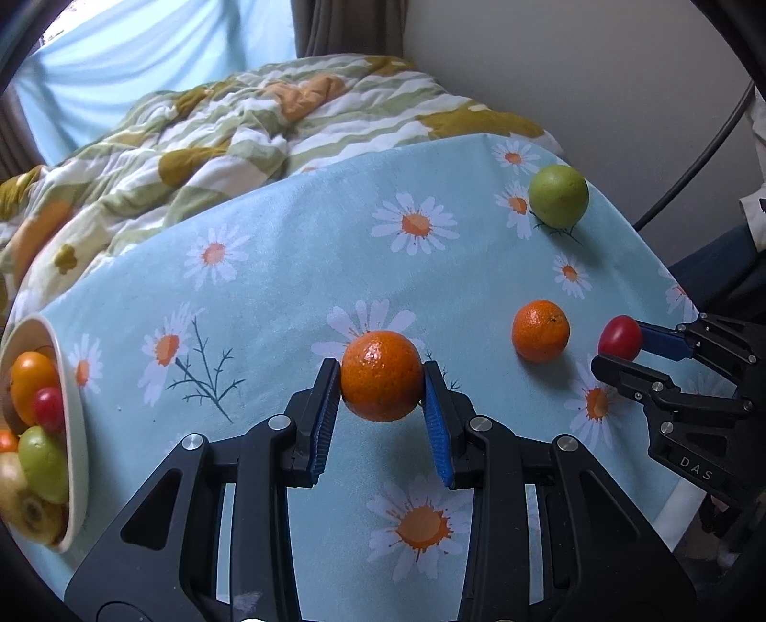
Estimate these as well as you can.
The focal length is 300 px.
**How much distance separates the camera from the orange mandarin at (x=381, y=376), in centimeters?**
10.2cm

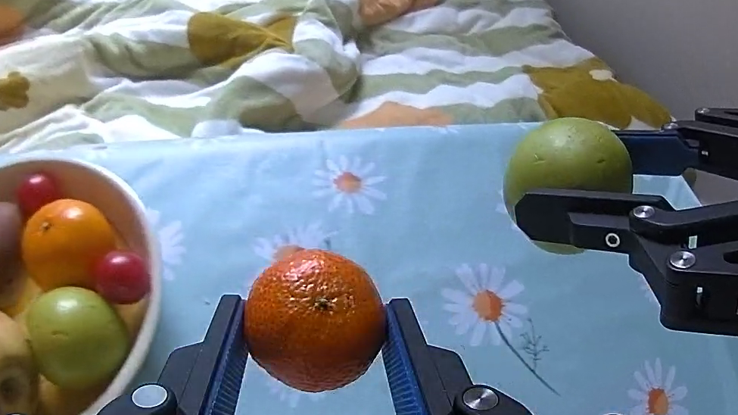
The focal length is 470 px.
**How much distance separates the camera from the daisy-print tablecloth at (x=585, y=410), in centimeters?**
23.7cm

